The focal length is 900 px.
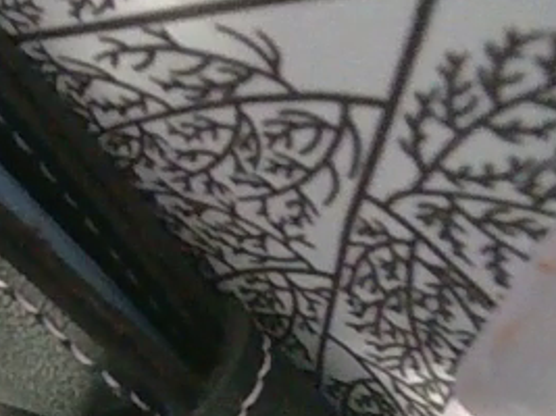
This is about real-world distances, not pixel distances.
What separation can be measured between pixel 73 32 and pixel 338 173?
0.02 metres

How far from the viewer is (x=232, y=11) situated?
52 millimetres

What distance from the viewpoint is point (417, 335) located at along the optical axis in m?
0.07

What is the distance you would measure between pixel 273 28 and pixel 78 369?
37 mm

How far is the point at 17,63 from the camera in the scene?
2.59 inches

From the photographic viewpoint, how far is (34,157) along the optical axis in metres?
0.07

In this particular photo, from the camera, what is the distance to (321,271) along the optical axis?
0.07m

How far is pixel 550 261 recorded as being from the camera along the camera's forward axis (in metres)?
0.05

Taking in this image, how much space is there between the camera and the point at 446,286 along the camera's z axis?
61mm

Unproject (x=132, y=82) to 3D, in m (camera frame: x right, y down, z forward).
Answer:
(-0.010, -0.009, 0.061)

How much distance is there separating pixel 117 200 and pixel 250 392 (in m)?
0.02

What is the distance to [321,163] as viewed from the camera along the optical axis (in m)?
0.06

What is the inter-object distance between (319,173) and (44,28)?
22 millimetres

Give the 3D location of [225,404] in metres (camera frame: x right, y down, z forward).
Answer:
(-0.004, 0.016, 0.071)

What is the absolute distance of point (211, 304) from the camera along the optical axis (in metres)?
0.07

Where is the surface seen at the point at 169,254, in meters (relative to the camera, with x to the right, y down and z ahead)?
(-0.009, 0.004, 0.073)
